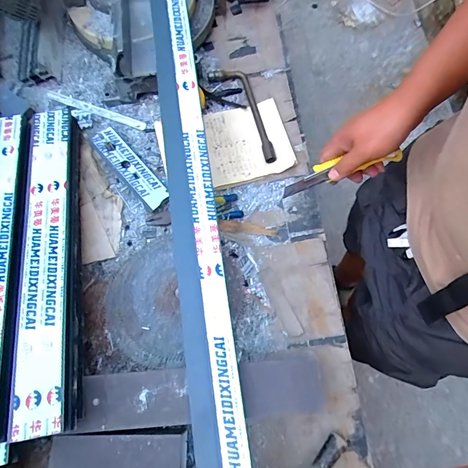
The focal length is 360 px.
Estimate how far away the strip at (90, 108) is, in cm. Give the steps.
Edge pixels: (46, 93), (146, 128)
Actual size ≈ 23.7 cm
Apparent size = √((146 − 46)² + (128 − 93)²) = 106 px
Distance = focal length × actual size / apparent size = 360 × 23.7 / 106 = 80.5 cm
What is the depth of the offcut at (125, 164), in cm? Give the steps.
Edge pixels: (98, 131), (161, 203)
Actual size ≈ 19.9 cm
Apparent size = √((161 − 98)² + (203 − 131)²) = 96 px
Distance = focal length × actual size / apparent size = 360 × 19.9 / 96 = 74.6 cm
